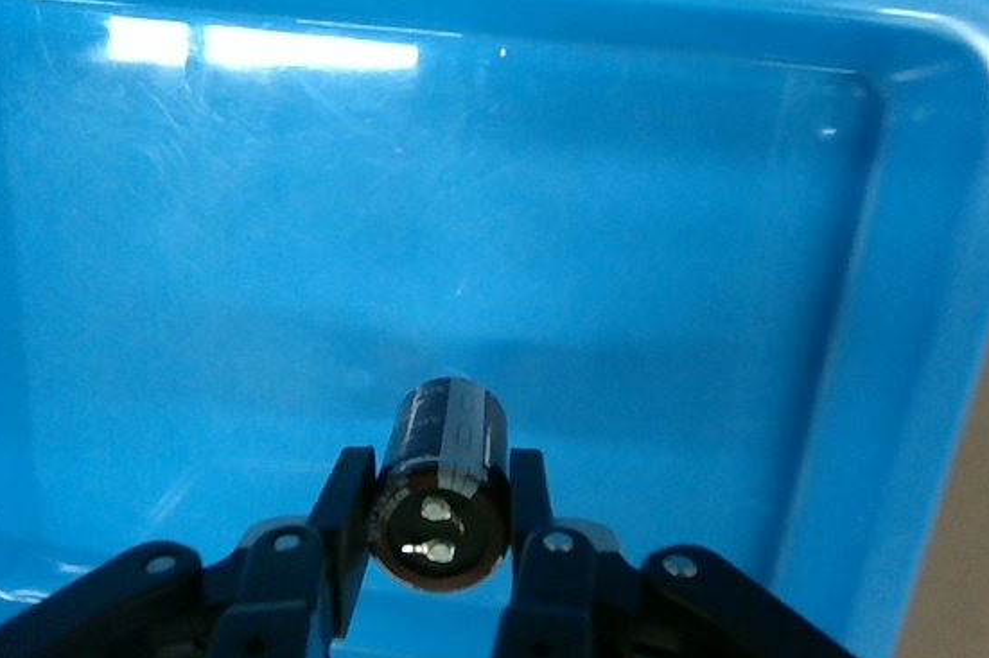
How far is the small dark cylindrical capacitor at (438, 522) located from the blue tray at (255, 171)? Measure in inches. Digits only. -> 4.7
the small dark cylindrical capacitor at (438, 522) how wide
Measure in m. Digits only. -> 0.026
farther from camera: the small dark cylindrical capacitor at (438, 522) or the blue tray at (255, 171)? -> blue tray
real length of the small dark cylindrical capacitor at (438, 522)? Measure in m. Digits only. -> 0.050
